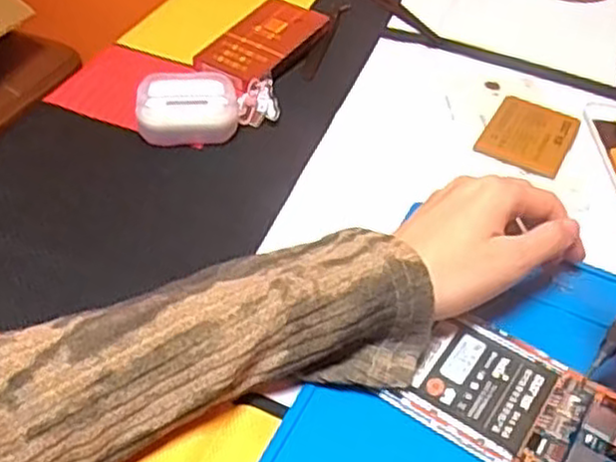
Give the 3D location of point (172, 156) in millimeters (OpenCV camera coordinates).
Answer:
(-89, -49, 477)

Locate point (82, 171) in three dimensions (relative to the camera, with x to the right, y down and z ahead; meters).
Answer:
(-0.143, -0.038, 0.460)

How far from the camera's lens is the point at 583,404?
346 millimetres

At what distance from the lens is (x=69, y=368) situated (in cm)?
29.1

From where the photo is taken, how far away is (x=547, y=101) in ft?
1.745

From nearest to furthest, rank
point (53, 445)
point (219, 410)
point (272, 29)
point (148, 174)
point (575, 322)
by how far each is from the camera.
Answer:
1. point (53, 445)
2. point (219, 410)
3. point (575, 322)
4. point (148, 174)
5. point (272, 29)

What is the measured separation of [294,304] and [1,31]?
0.839 metres

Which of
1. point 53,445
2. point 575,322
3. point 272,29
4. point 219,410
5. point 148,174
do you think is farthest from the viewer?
point 272,29

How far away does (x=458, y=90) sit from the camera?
1.763 feet

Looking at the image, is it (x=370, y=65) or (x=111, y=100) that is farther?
(x=370, y=65)

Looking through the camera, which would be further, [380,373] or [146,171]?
[146,171]

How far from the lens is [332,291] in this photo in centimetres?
32.8

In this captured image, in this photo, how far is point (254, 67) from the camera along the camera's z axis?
52.4cm

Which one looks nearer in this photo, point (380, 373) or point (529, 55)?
point (380, 373)

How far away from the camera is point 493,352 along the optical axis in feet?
1.209

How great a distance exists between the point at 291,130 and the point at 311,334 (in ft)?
0.660

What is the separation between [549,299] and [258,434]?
18.2 cm

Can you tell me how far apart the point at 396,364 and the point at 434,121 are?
8.81 inches

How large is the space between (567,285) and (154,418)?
0.784 ft

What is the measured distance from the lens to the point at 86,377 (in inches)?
11.49

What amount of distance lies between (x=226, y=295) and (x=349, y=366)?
0.069 metres

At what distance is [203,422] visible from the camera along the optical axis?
1.090 ft

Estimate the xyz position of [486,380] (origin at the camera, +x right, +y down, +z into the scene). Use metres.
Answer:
(0.087, 0.073, 0.356)
